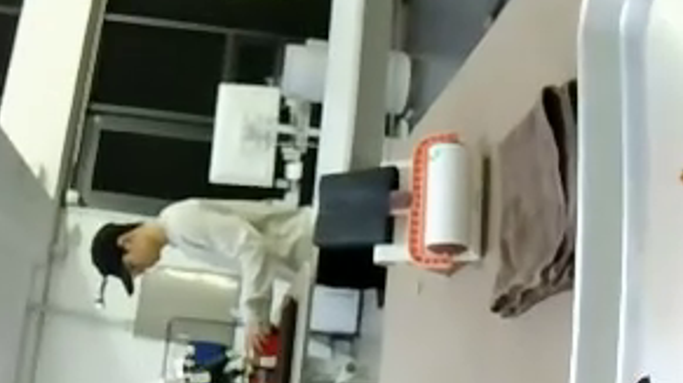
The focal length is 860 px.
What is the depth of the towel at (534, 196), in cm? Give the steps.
Real span ≈ 15.9 cm
Edges: (533, 307), (536, 105)
Span in the image = sqrt((536 - 533)^2 + (307 - 105)^2) = 202 px
Distance = focal length * real span / span in the image = 860 * 15.9 / 202 = 67.7 cm
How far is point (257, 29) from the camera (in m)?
6.715
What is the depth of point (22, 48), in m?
6.401
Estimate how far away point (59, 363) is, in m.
5.896
